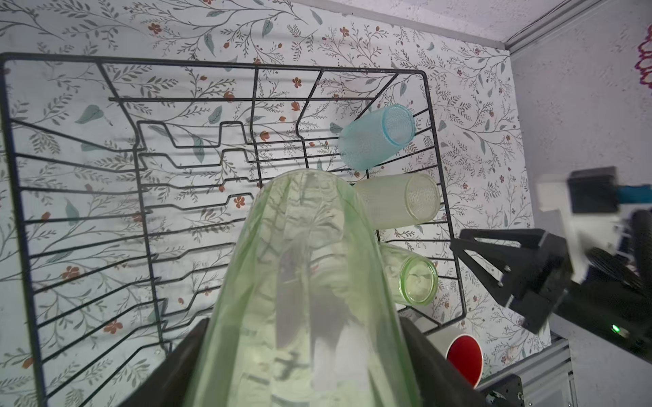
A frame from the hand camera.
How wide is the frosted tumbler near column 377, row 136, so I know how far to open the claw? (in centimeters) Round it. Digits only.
7
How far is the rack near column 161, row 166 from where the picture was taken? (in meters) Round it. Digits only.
0.31
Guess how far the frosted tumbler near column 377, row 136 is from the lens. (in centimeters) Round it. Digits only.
30
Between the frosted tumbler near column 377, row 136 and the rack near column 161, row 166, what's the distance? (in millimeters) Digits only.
292
